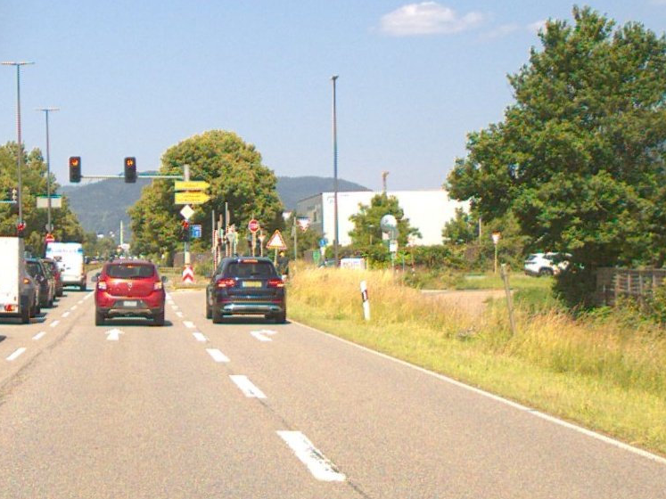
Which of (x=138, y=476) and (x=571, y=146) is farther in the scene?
(x=571, y=146)

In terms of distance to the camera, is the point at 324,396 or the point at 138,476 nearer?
the point at 138,476

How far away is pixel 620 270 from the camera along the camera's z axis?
43.9 meters

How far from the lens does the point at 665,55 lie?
46202 millimetres

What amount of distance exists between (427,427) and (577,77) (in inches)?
1274

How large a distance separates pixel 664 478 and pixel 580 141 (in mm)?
33906

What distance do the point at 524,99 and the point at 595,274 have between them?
5758 mm

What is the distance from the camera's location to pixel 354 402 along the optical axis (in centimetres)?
1628

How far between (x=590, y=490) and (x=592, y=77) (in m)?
36.0

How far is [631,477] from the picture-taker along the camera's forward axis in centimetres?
1081

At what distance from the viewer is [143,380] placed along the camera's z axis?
61.9 ft

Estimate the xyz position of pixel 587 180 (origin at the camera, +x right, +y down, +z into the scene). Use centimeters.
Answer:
(752, -196, 4412)

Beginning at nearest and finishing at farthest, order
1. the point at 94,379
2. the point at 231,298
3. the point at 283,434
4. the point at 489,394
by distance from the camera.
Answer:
the point at 283,434, the point at 489,394, the point at 94,379, the point at 231,298

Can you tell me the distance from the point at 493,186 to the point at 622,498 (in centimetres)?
3519

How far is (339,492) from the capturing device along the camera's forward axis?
9823mm

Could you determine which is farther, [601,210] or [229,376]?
[601,210]

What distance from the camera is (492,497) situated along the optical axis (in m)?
9.71

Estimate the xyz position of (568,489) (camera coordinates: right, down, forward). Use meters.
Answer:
(1.60, 1.57, 10.10)

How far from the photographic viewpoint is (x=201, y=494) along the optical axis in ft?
31.5

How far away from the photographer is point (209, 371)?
20.3 m

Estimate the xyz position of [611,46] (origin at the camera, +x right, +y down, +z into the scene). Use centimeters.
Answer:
(854, -597, 4599)

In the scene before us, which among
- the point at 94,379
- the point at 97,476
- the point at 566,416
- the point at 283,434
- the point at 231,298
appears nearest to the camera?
the point at 97,476

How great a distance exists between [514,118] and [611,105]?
2.90 m
